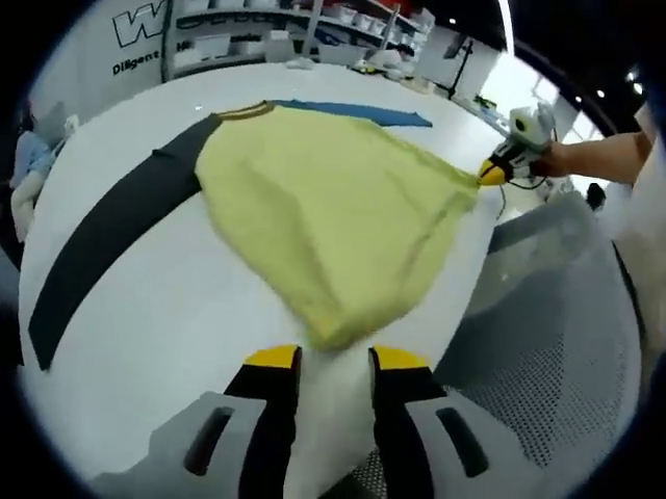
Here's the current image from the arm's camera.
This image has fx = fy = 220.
**The white round table near 156,333 or the yellow garment near 333,199: which one is farther away from the camera?**
the yellow garment

**How far back from point 354,230 is point 497,235 along the optical axis? Report lengths in m.**
around 0.081 metres

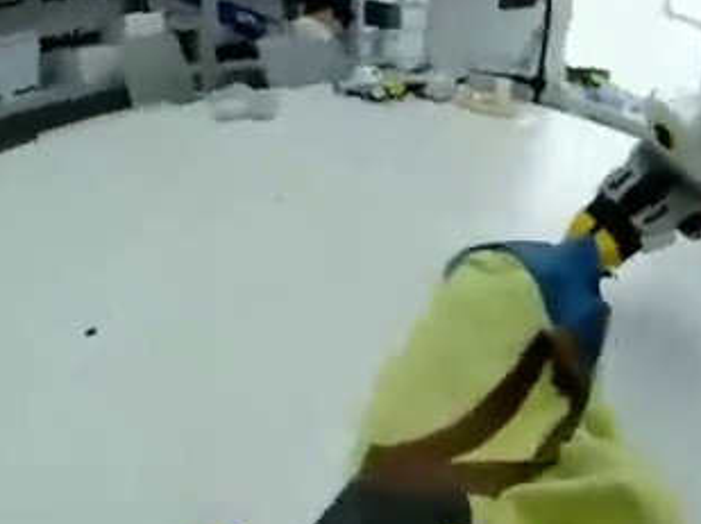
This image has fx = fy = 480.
**The round white table near 7,368 or point 212,475: which one is farther away from the camera?**
the round white table near 7,368

**How far back from point 105,475 is point 606,21 along the optical axis? Report lengths in m.**
around 4.410 metres

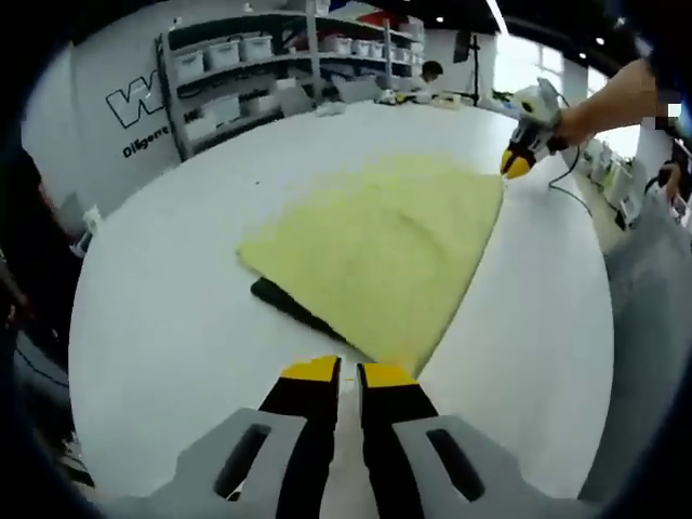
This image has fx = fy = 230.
**Point 328,170 or the black template near 294,307: which one is farther away from the camera?**
point 328,170

**How far back from the plain pale-yellow garment near 384,250 is point 518,203 along the optical axis? Report lengths in m.**
around 0.063 metres

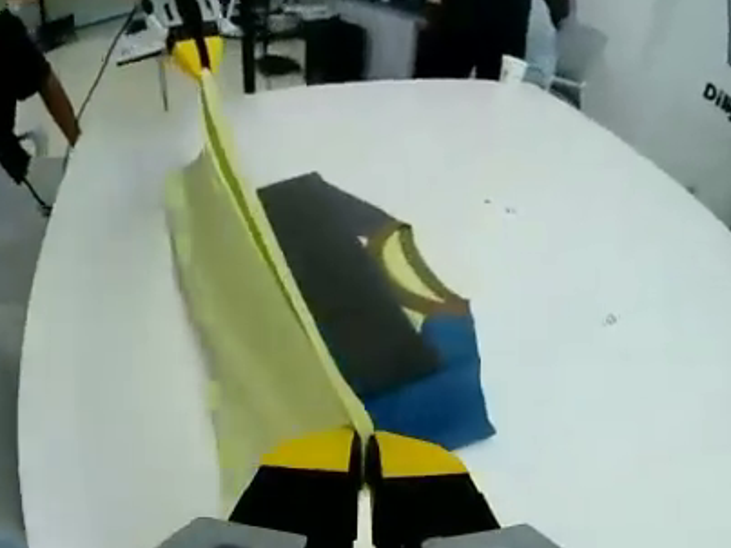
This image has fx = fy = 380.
**Point 309,49 or the yellow garment near 231,318: which one is farther away from the camera?**
point 309,49

